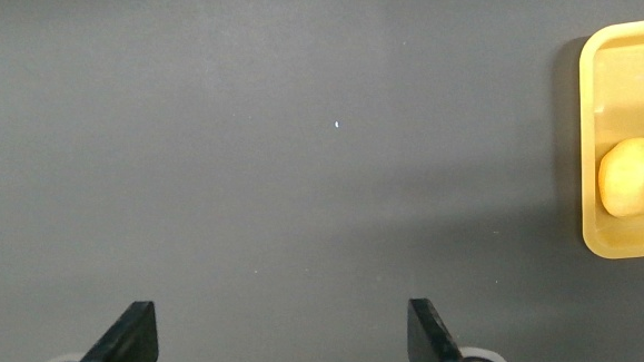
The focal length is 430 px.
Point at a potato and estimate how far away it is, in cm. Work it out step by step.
Location: (632, 168)
Opposite edges: (630, 139), (630, 215)
Apparent span = 215 - 139 = 76 px
True span ≈ 8.3 cm
Depth = focal length · true span / apparent span = 430 · 8.3 / 76 = 47.0 cm
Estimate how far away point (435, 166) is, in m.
0.524
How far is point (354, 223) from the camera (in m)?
0.545
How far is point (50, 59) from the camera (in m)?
0.540
